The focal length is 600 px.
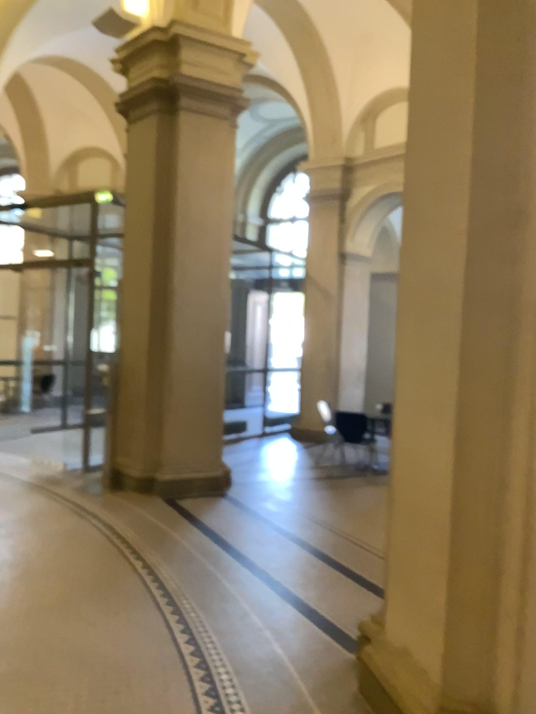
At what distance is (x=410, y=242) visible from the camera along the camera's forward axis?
8.68 ft

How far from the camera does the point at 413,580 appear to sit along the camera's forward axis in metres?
2.54

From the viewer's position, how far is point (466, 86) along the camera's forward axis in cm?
229

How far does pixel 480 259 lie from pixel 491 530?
101 centimetres

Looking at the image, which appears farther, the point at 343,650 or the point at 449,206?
the point at 343,650

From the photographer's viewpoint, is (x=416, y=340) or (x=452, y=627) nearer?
(x=452, y=627)

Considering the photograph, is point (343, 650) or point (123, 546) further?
point (123, 546)

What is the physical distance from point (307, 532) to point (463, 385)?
3.06 metres

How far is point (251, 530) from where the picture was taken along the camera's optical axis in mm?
4969

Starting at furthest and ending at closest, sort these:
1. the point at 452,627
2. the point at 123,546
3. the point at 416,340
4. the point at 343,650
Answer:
the point at 123,546 > the point at 343,650 > the point at 416,340 > the point at 452,627

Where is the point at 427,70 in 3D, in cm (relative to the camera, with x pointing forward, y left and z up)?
(262, -70, 122)

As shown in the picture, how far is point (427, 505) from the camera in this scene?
2.45m

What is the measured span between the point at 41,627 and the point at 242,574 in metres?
1.36

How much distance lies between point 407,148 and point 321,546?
10.3ft

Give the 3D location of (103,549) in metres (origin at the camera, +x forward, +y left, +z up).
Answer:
(4.41, 1.20, -1.47)

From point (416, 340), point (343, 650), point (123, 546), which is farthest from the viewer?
point (123, 546)

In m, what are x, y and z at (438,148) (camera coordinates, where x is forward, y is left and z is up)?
(2.49, -0.71, 0.83)

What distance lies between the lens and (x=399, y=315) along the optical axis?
273cm

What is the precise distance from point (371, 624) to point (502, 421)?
4.07 ft

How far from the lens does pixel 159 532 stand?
4.80 m

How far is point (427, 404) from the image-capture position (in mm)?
2488

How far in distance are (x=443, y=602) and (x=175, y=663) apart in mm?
1424

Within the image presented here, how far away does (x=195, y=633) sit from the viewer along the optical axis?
3.26 metres
